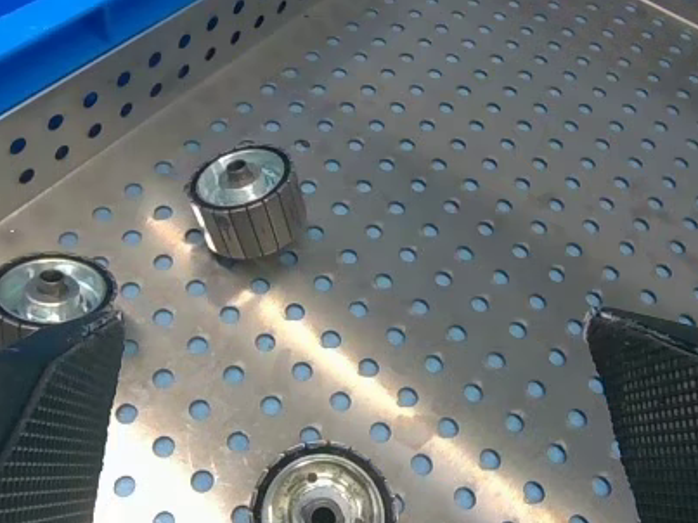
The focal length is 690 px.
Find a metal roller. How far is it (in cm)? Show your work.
Pixel: (246, 196)
Edge pixels: (200, 222), (298, 183)
Span in the image = √((298 - 200)² + (222 - 183)²) = 105 px
True span ≈ 3.8 cm
Depth = focal length · true span / span in the image = 690 · 3.8 / 105 = 25.0 cm
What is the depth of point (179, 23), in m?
0.274
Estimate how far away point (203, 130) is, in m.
0.297
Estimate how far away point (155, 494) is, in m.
0.217
